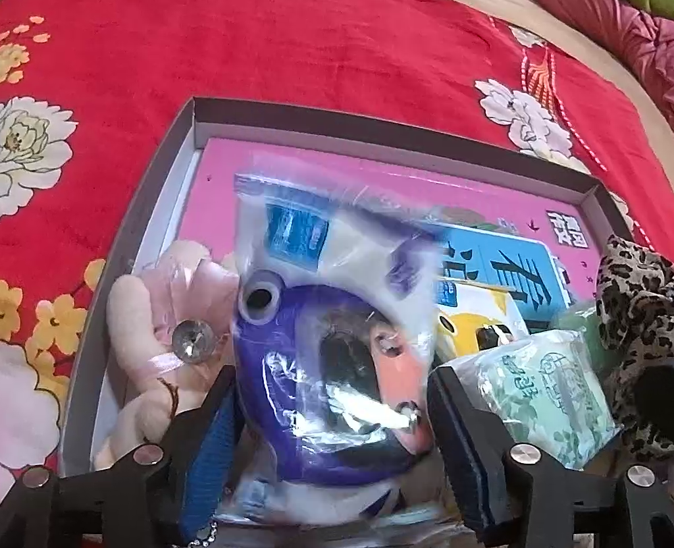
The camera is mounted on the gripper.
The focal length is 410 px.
Measured from the camera, the closer of the surface at <376, 97> and the surface at <604, 141> is the surface at <376, 97>.
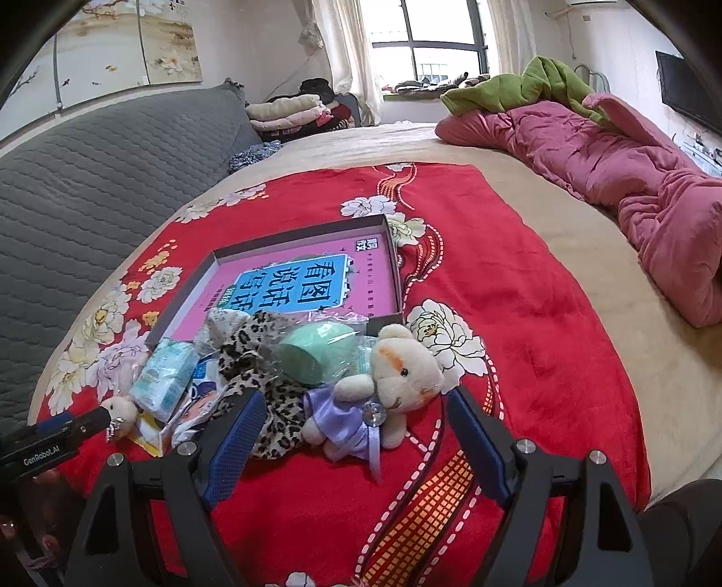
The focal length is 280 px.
Measured from the camera, the closer of the surface at <475, 504> and the surface at <151, 151> is the surface at <475, 504>.
